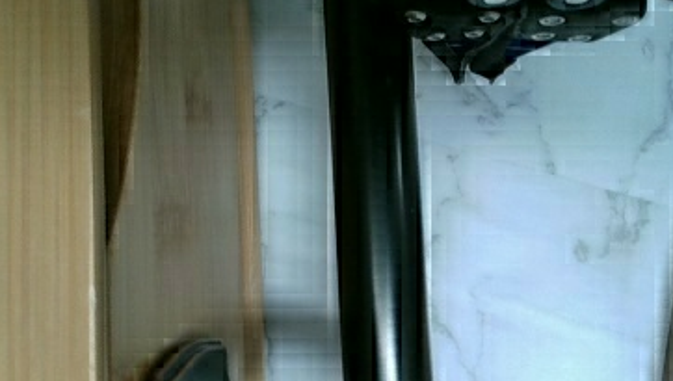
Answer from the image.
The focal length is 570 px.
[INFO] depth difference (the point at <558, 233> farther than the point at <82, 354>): 11.9 centimetres
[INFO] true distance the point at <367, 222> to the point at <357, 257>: 0.8 centimetres
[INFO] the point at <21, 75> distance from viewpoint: 9.6 centimetres
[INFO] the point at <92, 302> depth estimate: 9.2 centimetres
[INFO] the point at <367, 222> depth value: 12.5 centimetres
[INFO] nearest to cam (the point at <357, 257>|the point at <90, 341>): the point at <90, 341>
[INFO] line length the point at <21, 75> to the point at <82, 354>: 4.6 centimetres
